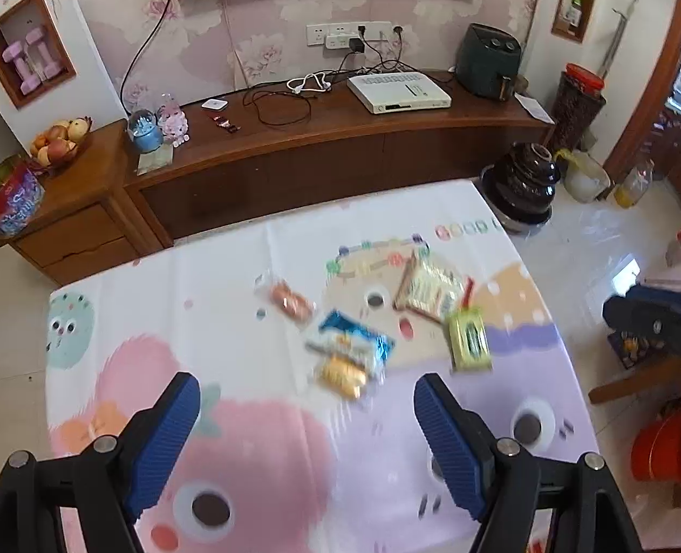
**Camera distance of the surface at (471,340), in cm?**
32.5 cm

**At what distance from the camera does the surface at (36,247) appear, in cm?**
73.7 cm

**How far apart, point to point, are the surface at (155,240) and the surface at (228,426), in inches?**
38.9 in

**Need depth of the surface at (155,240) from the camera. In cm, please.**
106.0 cm

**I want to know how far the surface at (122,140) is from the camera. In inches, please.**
33.9 in

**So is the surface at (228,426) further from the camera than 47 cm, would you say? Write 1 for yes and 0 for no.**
0

